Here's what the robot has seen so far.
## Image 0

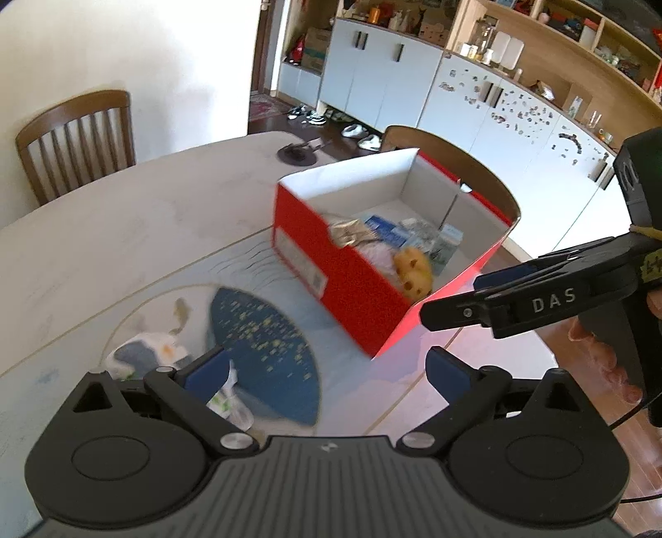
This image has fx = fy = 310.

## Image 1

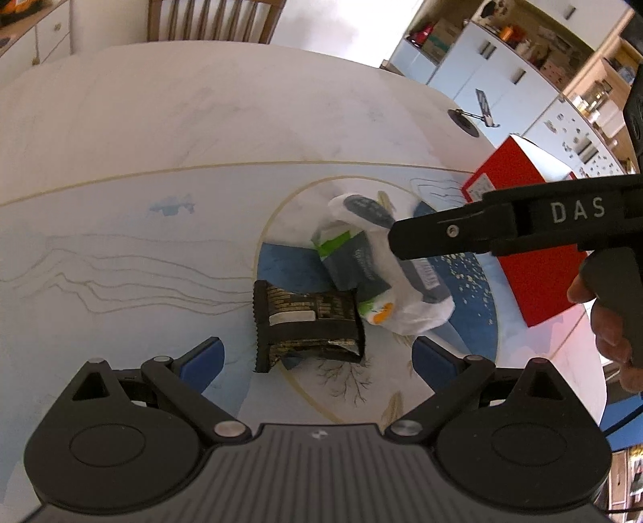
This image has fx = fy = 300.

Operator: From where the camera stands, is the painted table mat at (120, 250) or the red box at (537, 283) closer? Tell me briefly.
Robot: The painted table mat is nearer the lens.
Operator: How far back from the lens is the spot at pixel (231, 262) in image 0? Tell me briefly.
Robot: 386 mm.
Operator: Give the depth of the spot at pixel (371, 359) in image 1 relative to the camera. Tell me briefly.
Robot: 201 mm or so.
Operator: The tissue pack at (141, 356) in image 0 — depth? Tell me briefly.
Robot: Roughly 219 mm from the viewpoint.
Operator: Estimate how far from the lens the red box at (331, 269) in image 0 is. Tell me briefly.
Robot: Close to 326 mm.
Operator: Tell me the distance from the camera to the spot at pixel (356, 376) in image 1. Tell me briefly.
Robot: Close to 192 mm.
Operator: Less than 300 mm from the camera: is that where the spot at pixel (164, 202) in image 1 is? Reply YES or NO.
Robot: YES
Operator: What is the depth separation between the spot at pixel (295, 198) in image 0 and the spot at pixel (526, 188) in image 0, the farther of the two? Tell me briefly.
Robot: by 1225 mm
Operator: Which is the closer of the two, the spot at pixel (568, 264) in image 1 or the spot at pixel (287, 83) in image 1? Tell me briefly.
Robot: The spot at pixel (568, 264) in image 1.
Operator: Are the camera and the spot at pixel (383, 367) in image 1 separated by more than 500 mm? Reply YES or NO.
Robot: NO
